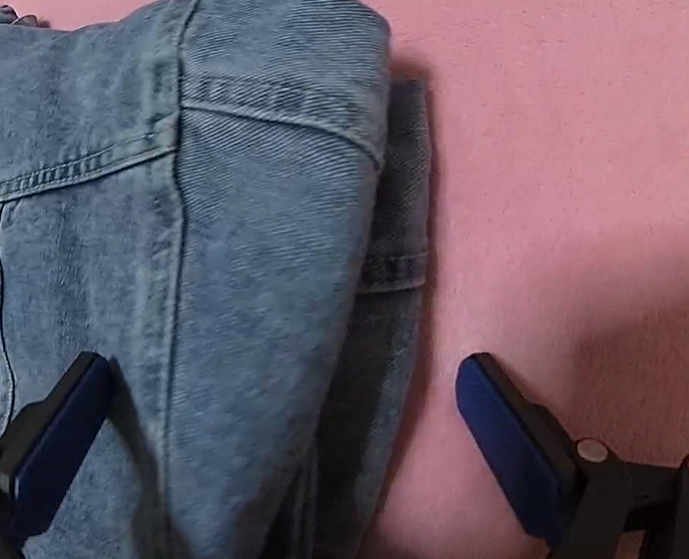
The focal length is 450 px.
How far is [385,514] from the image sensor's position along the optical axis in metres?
0.109

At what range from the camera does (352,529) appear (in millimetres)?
109

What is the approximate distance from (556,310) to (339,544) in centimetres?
8.4

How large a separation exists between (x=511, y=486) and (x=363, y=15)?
118 mm

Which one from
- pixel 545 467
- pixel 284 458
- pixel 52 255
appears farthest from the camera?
pixel 52 255

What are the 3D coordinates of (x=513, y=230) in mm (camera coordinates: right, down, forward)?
(45, -12, 111)

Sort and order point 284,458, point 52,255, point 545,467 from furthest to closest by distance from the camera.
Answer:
point 52,255 → point 284,458 → point 545,467

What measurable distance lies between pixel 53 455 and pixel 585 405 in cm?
12.1

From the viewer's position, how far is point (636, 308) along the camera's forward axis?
95 mm

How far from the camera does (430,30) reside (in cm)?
12.9

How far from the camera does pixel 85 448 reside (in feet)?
0.286

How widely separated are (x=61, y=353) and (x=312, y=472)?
8.7 centimetres

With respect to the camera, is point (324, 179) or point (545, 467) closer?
point (545, 467)

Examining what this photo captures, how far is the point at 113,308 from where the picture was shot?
4.34 inches

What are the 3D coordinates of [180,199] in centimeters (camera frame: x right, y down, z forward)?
(-4.0, -2.0, 10.4)

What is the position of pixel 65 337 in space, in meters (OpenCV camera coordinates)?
(-0.087, 0.021, 0.120)

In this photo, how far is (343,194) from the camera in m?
0.097

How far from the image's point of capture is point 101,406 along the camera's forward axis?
3.90 inches

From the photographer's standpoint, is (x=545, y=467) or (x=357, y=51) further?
(x=357, y=51)

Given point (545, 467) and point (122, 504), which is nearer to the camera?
point (545, 467)

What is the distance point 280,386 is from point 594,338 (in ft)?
0.251

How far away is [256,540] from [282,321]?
0.056 meters

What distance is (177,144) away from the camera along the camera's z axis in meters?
0.105
